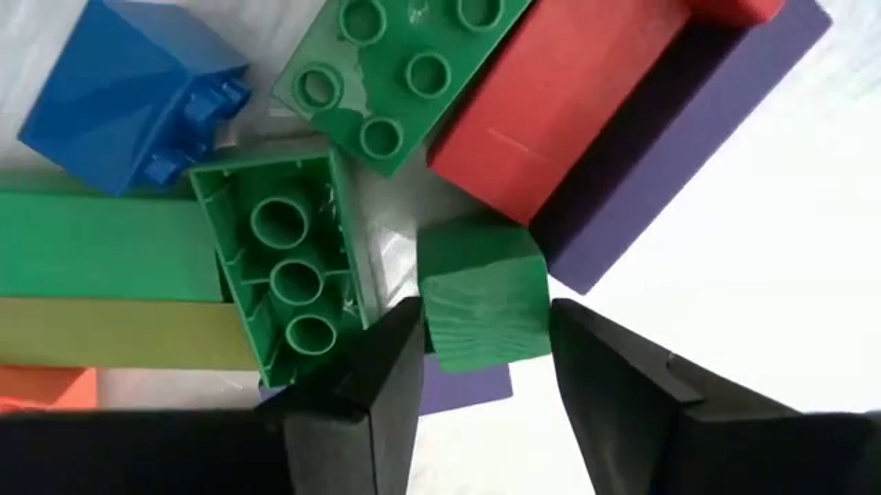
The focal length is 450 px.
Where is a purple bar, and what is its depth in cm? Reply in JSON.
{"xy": [688, 139], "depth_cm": 9.7}
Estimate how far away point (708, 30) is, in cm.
9.7
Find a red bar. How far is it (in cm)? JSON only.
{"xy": [551, 103], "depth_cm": 9.9}
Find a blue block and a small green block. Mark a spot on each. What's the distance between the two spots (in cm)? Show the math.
Blue block: at (124, 90), depth ≈ 7.9 cm
Small green block: at (482, 310), depth ≈ 10.4 cm
Difference in the image plane ≈ 7.9 cm
Depth difference = 10.4 - 7.9 = 2.5 cm
Total distance = √(difference in the image plane² + depth difference²) = √(7.9² + 2.5²) = 8.3 cm
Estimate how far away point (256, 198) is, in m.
0.10
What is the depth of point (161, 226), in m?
0.11
